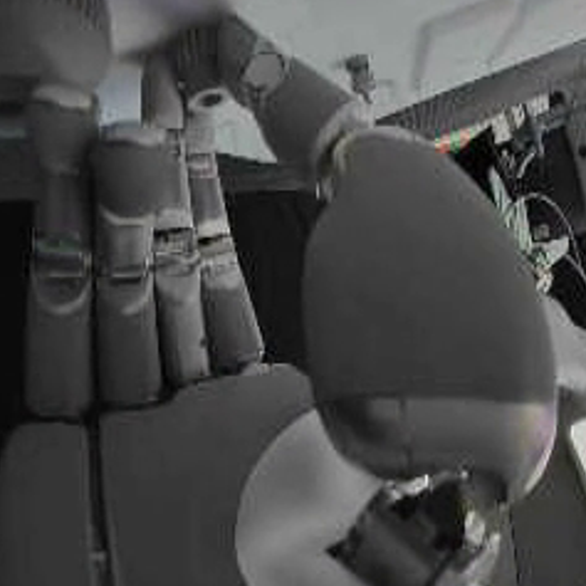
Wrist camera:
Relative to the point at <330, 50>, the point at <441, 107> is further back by 21 cm.
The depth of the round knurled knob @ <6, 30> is 4 cm.
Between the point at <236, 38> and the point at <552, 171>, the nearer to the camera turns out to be the point at <236, 38>.
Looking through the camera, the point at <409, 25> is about 14 cm away.
